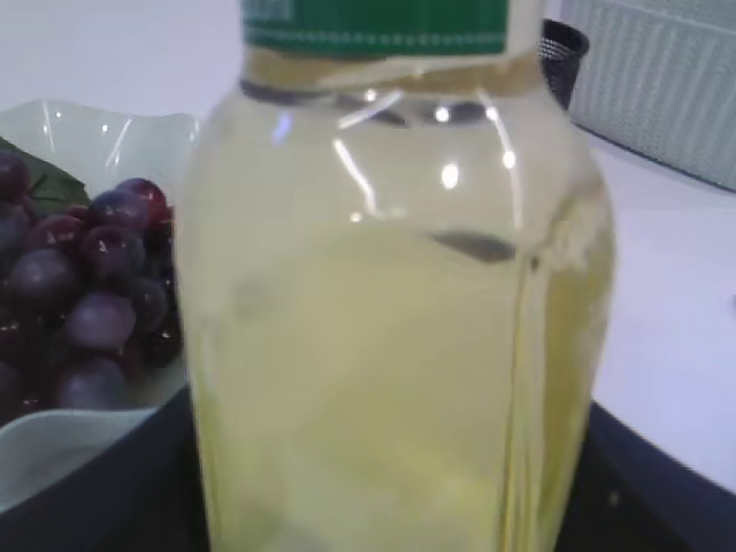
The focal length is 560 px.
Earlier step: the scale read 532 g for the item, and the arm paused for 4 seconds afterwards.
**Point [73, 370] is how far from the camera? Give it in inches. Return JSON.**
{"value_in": 6.4}

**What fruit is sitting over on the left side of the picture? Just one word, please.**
Grapes

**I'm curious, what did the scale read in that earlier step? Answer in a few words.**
532 g

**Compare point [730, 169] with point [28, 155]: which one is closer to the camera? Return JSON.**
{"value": "point [28, 155]"}

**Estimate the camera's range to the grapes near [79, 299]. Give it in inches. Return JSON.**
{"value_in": 6.6}

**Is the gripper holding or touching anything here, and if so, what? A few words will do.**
Possibly the bottle; contact isn't clear

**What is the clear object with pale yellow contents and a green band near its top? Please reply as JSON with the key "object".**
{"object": "bottle"}

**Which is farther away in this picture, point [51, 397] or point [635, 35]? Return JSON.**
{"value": "point [635, 35]"}

